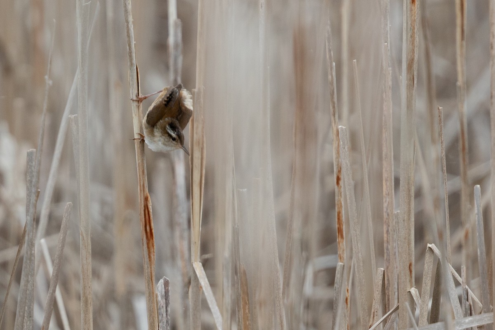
Measured from the camera, the marsh wren located at 167,119 is 844 mm away.
The dry reed stem located at 389,173 appears at a camera distance of 679 mm.
